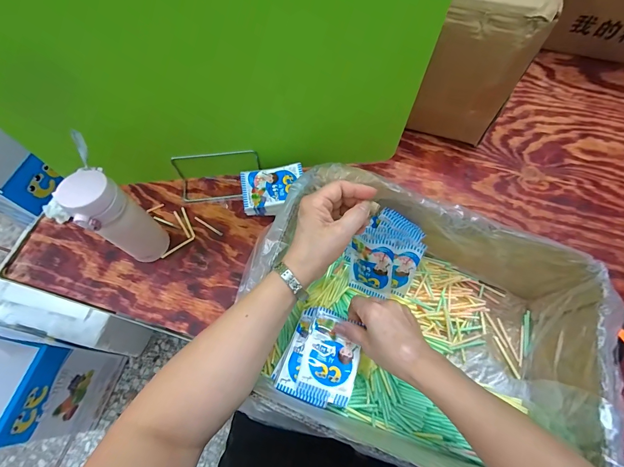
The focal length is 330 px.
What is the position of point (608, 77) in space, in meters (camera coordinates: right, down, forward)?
(0.717, -0.379, 0.798)

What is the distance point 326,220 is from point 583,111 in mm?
752

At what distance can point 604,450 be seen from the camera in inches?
12.89

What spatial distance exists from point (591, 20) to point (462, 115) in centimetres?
47.3

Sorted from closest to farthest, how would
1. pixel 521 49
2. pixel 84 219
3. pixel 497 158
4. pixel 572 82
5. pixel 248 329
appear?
pixel 248 329 → pixel 84 219 → pixel 521 49 → pixel 497 158 → pixel 572 82

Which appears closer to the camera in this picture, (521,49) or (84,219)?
(84,219)

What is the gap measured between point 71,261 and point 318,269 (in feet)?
1.591

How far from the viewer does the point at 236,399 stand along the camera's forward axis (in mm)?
328

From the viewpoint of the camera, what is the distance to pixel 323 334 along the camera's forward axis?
0.442 m

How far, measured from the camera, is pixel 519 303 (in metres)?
0.525

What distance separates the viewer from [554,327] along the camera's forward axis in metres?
0.452

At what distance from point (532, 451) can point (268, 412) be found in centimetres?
23.2

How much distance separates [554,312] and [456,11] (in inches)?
17.41

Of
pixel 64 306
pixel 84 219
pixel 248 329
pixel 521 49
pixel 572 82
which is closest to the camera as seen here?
pixel 248 329

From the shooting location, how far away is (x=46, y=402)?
2.643 feet

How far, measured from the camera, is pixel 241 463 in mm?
488

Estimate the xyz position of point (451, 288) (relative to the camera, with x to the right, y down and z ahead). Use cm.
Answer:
(21.7, 8.6, 51.2)

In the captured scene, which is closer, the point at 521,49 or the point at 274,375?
the point at 274,375

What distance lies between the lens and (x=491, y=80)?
1.730 feet

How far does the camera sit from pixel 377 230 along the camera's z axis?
45.1 centimetres

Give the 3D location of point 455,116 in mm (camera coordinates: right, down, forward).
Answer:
(258, -211, 593)

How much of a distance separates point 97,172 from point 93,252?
0.713ft
